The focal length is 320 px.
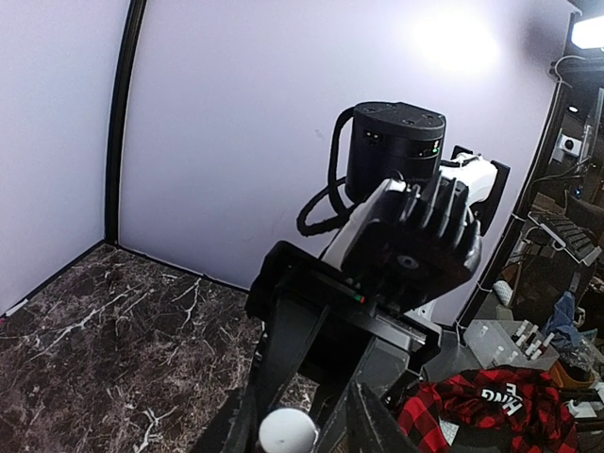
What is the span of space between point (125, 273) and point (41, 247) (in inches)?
8.44

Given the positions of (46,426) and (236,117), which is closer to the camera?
(46,426)

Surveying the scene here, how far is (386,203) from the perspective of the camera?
0.089 meters

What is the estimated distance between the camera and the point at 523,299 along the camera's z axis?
1258 mm

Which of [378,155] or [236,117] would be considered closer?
[378,155]

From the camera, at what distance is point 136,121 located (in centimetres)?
72.7

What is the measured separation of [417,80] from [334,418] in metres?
0.660

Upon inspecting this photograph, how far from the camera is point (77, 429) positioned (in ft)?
1.097

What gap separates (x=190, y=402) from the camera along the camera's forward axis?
1.485ft

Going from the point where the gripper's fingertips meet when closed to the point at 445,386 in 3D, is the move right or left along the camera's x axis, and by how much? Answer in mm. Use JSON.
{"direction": "right", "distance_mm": 283}

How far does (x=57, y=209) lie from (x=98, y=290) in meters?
0.209

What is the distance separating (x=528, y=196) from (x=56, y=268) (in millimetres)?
1136

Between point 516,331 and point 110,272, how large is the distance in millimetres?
1110

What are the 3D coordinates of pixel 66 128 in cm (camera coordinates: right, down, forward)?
(-49.5, -21.5, 56.1)

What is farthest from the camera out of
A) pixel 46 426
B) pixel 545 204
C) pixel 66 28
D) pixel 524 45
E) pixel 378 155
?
pixel 545 204

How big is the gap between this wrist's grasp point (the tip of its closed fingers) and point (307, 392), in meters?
0.509

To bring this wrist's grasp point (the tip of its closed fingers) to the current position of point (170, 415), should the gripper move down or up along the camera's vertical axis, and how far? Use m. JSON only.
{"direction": "down", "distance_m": 0.236}

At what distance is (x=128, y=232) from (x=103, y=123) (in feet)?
1.059

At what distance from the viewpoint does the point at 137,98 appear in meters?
0.704

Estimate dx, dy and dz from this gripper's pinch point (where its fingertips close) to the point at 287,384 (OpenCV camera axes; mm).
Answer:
(-5, 10, 30)

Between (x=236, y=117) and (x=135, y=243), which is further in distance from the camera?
(x=135, y=243)

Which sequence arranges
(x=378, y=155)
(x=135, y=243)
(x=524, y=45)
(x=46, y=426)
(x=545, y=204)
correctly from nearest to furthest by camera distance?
(x=378, y=155) → (x=46, y=426) → (x=524, y=45) → (x=545, y=204) → (x=135, y=243)

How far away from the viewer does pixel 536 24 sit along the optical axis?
0.483 metres

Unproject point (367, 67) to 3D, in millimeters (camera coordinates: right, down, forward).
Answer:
(151, -332, 604)

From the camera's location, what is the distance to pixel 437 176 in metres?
0.090

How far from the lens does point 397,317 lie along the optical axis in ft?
0.513

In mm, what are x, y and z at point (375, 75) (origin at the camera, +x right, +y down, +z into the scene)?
(167, -316, 607)
